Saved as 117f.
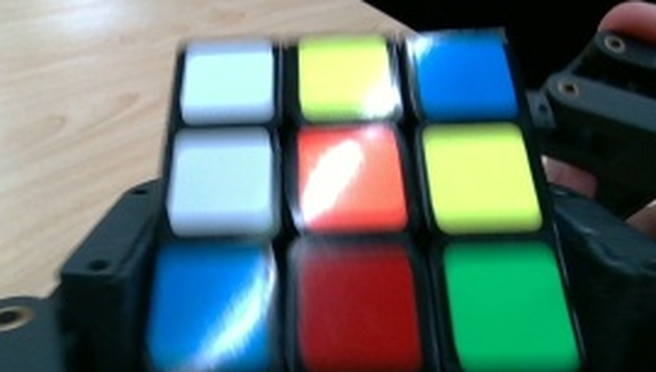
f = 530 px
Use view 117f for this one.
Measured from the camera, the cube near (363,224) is 7.7 cm away.
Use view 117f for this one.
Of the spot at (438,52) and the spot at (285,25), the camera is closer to the spot at (438,52).
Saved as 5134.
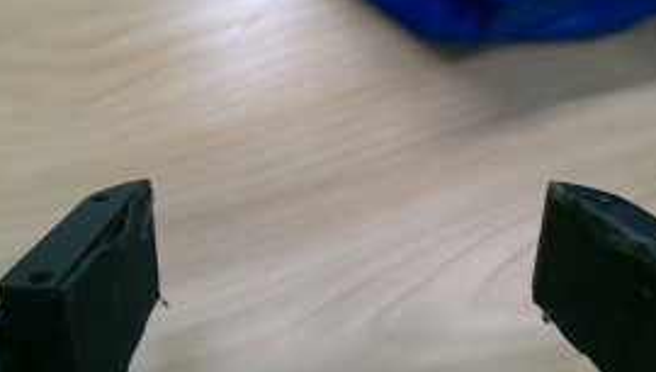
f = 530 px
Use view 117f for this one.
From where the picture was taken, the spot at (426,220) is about 7.8 cm away.
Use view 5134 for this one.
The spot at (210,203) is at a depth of 14.2 cm.
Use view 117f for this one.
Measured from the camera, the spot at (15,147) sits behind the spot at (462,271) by 18.1 cm.
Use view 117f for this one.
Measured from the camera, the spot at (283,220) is 7.8 cm away.
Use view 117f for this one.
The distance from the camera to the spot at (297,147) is 8.3 cm.
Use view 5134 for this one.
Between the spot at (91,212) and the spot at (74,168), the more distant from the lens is the spot at (74,168).
